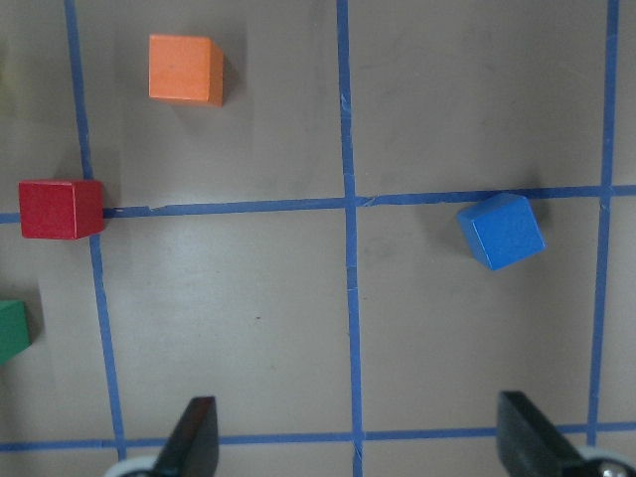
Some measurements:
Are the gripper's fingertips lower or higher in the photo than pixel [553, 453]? higher
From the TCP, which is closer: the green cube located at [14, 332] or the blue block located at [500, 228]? the blue block
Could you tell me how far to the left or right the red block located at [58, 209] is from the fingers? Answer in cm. left 23.5cm
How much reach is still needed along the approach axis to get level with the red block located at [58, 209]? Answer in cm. about 23.8cm
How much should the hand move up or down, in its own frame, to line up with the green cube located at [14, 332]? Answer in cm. down 6.3cm
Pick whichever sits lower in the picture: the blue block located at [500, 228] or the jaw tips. the jaw tips
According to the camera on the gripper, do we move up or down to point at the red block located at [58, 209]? up
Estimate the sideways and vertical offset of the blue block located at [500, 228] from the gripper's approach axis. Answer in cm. right 13.7cm, up 4.1cm
